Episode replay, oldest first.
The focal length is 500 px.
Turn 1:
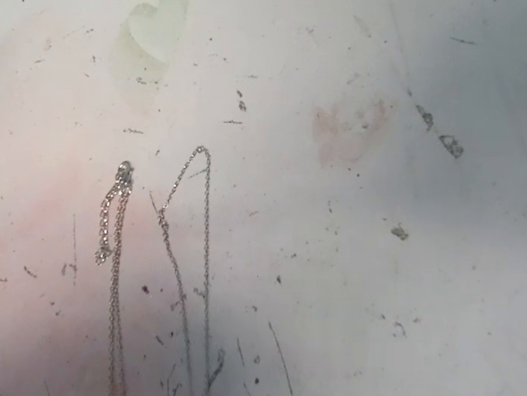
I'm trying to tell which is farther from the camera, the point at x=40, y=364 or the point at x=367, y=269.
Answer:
The point at x=40, y=364
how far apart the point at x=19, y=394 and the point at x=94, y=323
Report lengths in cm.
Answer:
6 cm
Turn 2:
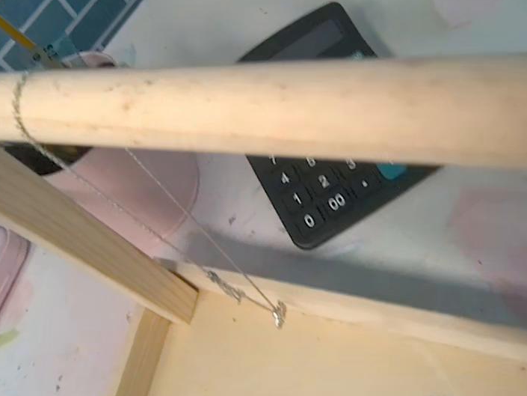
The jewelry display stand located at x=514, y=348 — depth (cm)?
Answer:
27 cm
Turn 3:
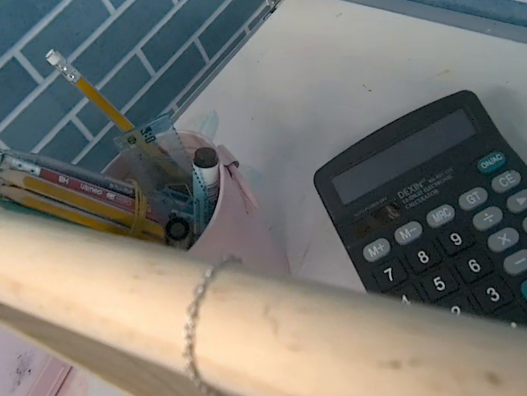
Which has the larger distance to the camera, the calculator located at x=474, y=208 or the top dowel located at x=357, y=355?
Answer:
The calculator
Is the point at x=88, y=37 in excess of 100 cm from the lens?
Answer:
No
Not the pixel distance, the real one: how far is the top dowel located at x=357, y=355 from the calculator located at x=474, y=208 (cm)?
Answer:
27 cm
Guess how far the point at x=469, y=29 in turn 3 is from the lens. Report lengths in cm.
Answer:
43 cm
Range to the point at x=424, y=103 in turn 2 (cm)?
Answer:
9 cm
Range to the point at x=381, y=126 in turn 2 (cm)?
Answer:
9 cm
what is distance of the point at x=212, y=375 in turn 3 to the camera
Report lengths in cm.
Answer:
8 cm
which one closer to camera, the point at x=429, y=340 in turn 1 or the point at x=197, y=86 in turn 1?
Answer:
The point at x=429, y=340 in turn 1
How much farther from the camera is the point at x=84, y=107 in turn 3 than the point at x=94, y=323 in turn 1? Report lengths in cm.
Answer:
24 cm
